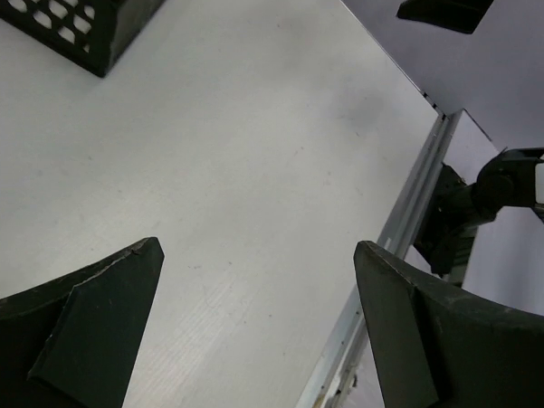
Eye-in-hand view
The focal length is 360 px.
Prompt: Is the spot at pixel (x=119, y=266) at less than 5 centimetres from the camera?
Response: No.

Prompt: Please give distance of the spot at pixel (x=324, y=89) from the spot at pixel (x=267, y=249). Write numbers in words.
Response: Twenty-eight centimetres.

Prompt: So how far away from us is the spot at pixel (x=267, y=249) in this picture? Write numbers in words.
Response: Thirty-eight centimetres.

Prompt: Who is nearer to the camera, the spot at pixel (x=112, y=187) or the spot at pixel (x=217, y=116)?
Response: The spot at pixel (x=112, y=187).

Prompt: please estimate depth for the spot at pixel (x=360, y=220)
Write numbers in words.
Response: Forty-six centimetres.

Prompt: What's the as-the-crow-flies distance from the spot at pixel (x=119, y=266) to the spot at pixel (x=360, y=220)? Write numbers in words.
Response: Thirty-nine centimetres.

